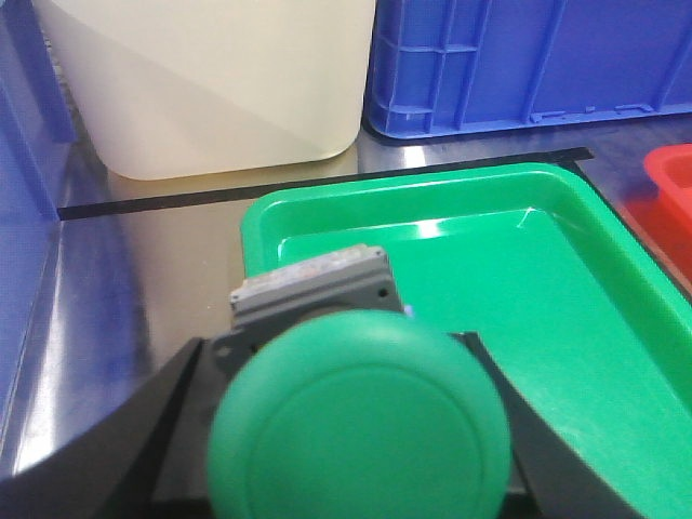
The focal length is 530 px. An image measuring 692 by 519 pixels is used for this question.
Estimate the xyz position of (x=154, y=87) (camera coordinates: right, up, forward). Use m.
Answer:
(-0.124, 0.106, 0.379)

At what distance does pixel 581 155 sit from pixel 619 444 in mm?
275

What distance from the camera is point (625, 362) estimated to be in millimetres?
324

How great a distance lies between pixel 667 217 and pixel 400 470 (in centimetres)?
43.7

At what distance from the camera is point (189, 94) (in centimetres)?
38.8

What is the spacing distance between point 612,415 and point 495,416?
27.6cm

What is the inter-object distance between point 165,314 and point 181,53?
0.176 m

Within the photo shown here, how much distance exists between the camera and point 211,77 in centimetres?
38.2

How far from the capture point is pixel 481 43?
0.435 metres

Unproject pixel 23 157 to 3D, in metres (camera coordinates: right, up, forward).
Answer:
(-0.197, 0.051, 0.346)

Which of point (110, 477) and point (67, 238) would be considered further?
point (67, 238)

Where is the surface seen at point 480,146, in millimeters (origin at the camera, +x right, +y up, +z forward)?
(137, 83, 486)

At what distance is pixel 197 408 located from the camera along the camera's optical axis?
0.097m

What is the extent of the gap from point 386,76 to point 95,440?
42.6cm

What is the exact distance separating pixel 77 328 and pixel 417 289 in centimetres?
22.3

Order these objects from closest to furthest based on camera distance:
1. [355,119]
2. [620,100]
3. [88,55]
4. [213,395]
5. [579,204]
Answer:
[213,395], [88,55], [579,204], [355,119], [620,100]

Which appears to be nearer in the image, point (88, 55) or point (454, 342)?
point (454, 342)

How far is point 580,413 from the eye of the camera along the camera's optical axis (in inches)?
11.86

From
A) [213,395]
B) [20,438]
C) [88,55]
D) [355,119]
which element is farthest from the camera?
[355,119]

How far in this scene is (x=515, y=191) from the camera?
0.415 meters

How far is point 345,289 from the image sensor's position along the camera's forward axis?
0.112 m

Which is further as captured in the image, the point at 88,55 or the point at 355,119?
the point at 355,119

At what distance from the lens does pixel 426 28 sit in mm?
421
